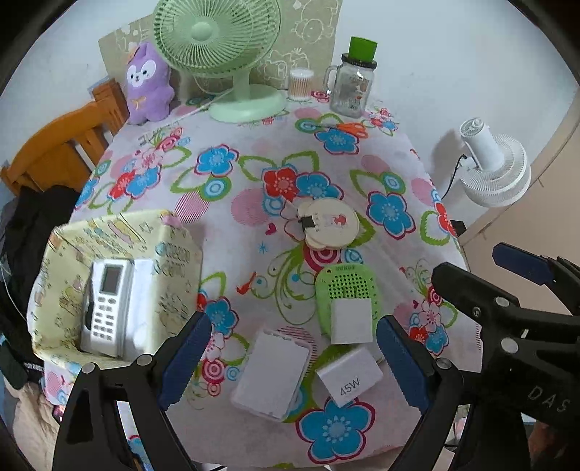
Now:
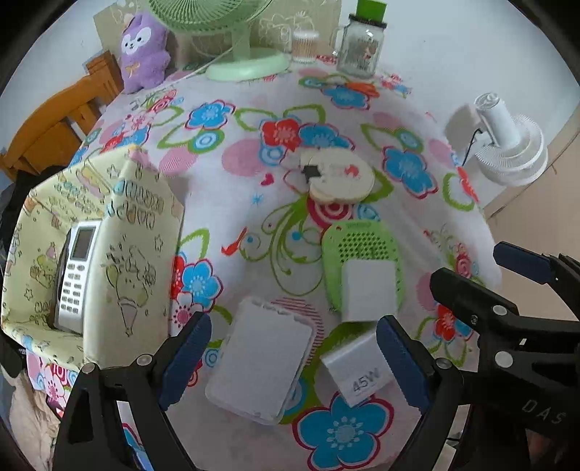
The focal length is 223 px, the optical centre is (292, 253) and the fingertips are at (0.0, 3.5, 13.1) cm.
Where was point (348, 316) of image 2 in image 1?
[336, 339]
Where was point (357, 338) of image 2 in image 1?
[343, 356]
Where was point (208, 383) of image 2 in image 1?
[232, 393]
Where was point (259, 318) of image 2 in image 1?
[269, 343]
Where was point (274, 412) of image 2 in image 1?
[282, 412]
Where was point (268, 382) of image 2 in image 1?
[277, 389]
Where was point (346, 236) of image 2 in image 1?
[334, 277]
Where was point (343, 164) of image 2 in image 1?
[333, 214]
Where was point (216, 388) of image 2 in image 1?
[238, 396]
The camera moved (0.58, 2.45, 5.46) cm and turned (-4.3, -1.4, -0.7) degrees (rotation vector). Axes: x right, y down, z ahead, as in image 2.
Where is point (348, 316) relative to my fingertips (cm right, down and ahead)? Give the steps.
Match in image 1: (336, 339)
Lens distortion: small
Corrected for the turn = (336, 339) rotated by (4.3, 1.4, 0.7) degrees = (340, 321)
Parallax in x = 340 - 348 = -8 px, too small to triangulate
Estimated depth ≈ 14.7 cm
Right of the camera ≈ 3.9 cm
Down from the camera ≈ 4.4 cm
From the fingertips = (right, down, depth) - fingertips = (3.9, 4.4, 14.7) - (0.0, 3.5, 13.1) = (3.9, 0.9, 1.6) cm
Between the fingers? maybe
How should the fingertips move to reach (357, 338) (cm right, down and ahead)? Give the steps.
Match in image 1: (343, 356)
Lens distortion: too large to triangulate
Estimated depth ≈ 14.8 cm
Right of the camera ≈ 4.7 cm
Down from the camera ≈ 6.2 cm
From the fingertips = (right, down, depth) - fingertips = (4.7, 6.2, 14.8) - (0.0, 3.5, 13.1) = (4.7, 2.7, 1.7) cm
Between the fingers? no
